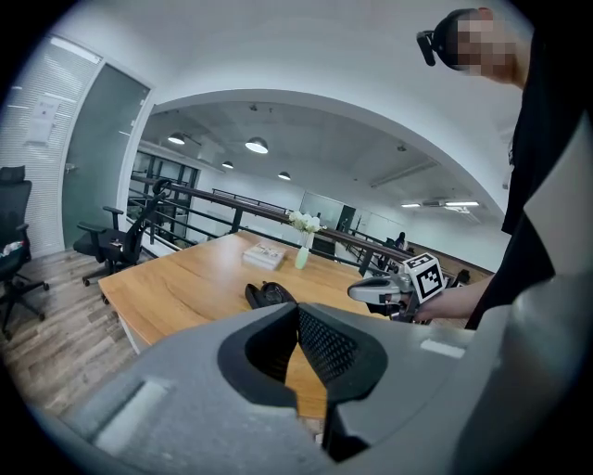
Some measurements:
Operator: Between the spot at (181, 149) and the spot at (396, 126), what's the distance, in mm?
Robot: approx 5999 mm
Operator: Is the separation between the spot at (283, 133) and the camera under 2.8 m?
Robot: no
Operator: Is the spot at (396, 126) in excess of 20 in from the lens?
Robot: yes
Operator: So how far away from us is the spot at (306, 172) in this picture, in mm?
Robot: Somewhere near 5576 mm.
